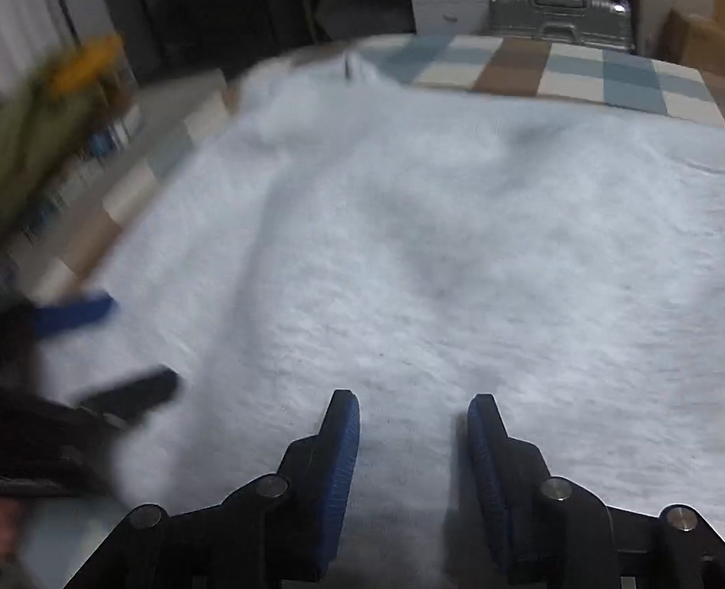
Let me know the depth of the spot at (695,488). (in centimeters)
9 cm.

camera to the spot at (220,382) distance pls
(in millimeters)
164 mm.

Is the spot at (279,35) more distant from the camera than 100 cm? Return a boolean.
True

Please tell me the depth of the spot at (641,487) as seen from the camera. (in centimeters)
10 cm.

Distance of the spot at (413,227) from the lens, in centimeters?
19 cm.

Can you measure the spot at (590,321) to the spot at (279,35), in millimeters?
2138 mm.

